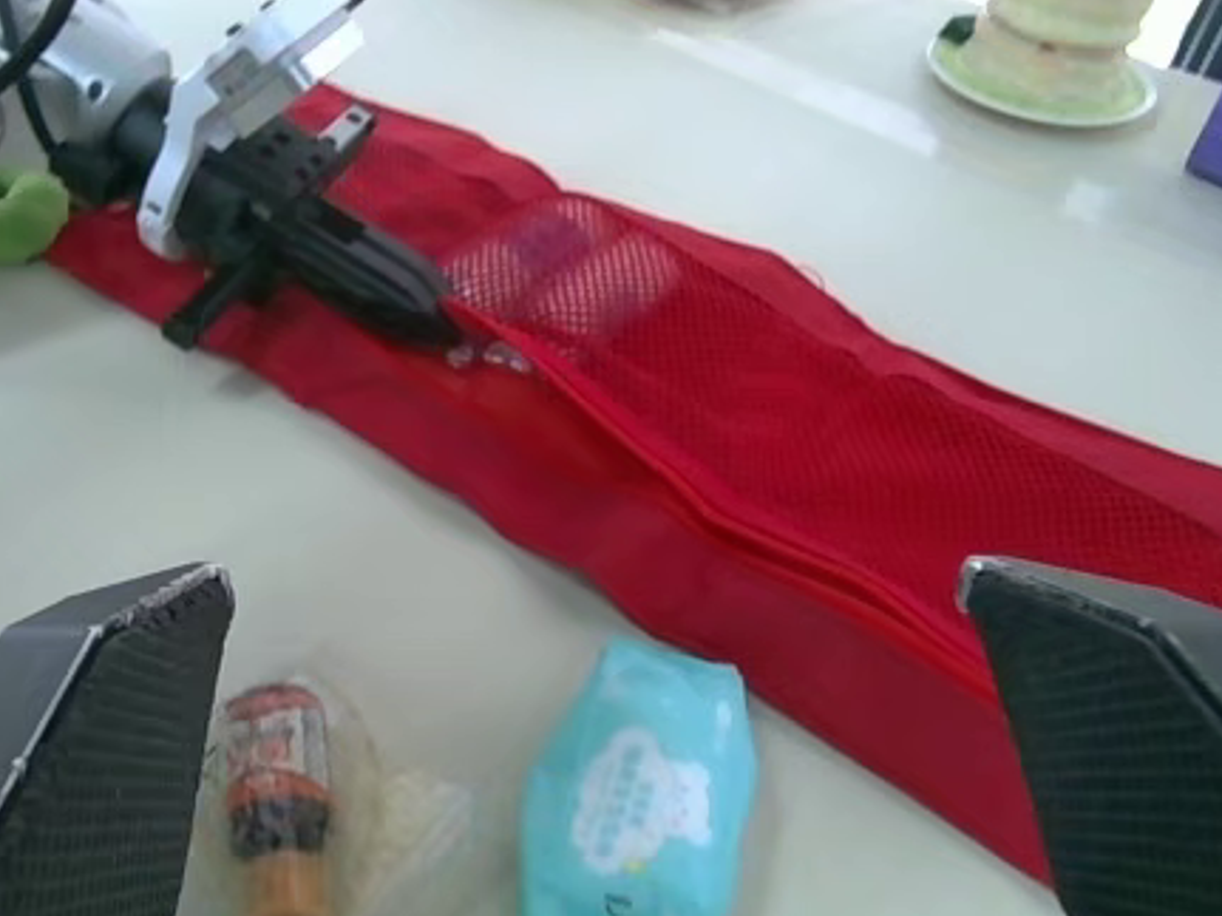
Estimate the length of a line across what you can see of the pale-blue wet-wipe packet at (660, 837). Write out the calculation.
Actual size ~ 5.1 cm
Edges: (525, 804), (737, 857)
Apparent size = sqrt((737 - 525)**2 + (857 - 804)**2) = 219 px
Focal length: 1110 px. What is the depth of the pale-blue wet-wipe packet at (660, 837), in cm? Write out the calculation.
Depth = focal length * actual size / apparent size = 1110 * 5.1 / 219 = 25.8 cm
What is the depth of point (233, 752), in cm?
27.9
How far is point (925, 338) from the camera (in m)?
0.42
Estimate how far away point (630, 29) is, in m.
0.62
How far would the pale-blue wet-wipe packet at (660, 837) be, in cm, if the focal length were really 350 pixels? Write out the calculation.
Depth = focal length * actual size / apparent size = 350 * 5.1 / 219 = 8.2 cm
